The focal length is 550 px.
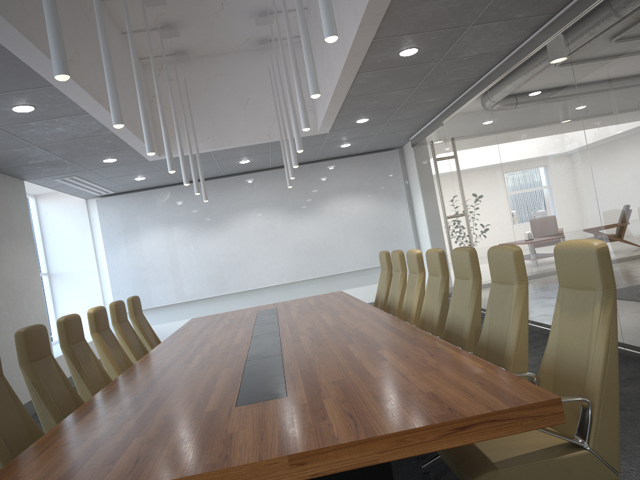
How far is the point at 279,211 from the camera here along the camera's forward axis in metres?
12.0

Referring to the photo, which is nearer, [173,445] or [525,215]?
[173,445]

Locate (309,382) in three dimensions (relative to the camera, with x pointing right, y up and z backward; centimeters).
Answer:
(-6, -77, -300)

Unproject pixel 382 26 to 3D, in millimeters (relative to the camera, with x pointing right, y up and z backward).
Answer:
(570, 1958, -5083)

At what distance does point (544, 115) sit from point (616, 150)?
4.19ft

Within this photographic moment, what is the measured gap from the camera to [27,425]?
11.9 ft

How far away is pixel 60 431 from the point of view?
2904mm

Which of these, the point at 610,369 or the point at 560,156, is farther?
the point at 560,156

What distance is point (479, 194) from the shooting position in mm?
8465

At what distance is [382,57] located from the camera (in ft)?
19.6

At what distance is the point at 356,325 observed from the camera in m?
4.75

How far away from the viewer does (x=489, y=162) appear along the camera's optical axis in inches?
312

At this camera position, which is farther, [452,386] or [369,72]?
[369,72]

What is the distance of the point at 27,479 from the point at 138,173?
836 cm

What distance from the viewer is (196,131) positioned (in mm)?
8973

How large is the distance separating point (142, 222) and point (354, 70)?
7.13 meters

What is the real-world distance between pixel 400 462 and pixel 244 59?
710 centimetres

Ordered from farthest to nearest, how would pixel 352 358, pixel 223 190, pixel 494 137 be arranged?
pixel 223 190 → pixel 494 137 → pixel 352 358

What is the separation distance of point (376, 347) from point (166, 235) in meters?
8.97

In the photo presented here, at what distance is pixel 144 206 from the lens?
38.7ft

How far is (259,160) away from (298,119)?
6.54 ft

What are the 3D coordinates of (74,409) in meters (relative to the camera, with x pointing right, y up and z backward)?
(-1.93, -1.33, -4.34)

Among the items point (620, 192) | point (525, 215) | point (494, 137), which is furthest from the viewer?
point (494, 137)
